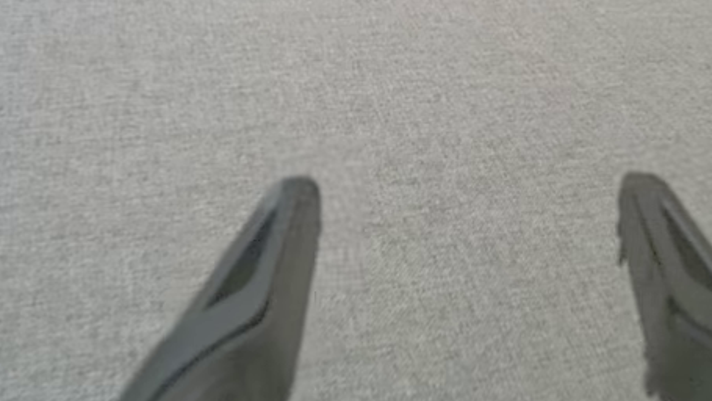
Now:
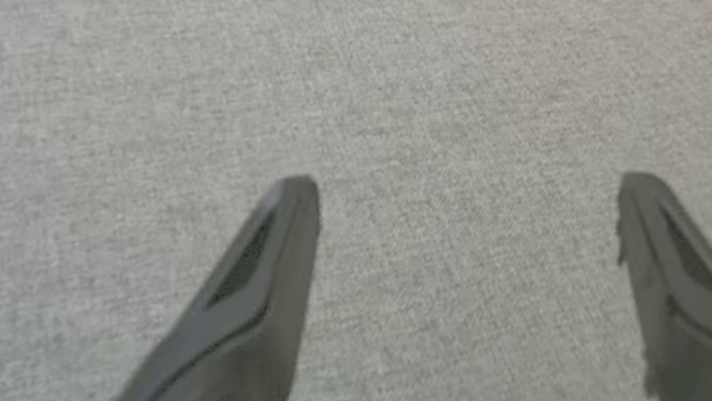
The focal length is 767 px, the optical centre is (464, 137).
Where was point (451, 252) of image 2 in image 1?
[473, 292]
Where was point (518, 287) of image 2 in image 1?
[532, 324]
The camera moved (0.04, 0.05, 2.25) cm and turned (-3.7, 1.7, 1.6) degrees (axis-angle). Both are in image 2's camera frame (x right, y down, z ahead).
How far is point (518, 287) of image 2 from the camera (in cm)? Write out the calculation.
Same point in image 1: (532, 324)
Lens distortion: small
With the camera's turn undone = (532, 324) rotated by (3.7, -1.7, -1.6) degrees = (513, 270)
Parallax in y = 270 - 287 = -17 px
Pixels from centre = 270 - 137 = 133 px
Depth = (focal length * move down - pixels from centre * move ahead) / parallax = (767 * 0.05 - 133 * 2.25) / (-17) = (38.35 - 299.25) / (-17) = -260.9 / (-17) = 15.3 cm
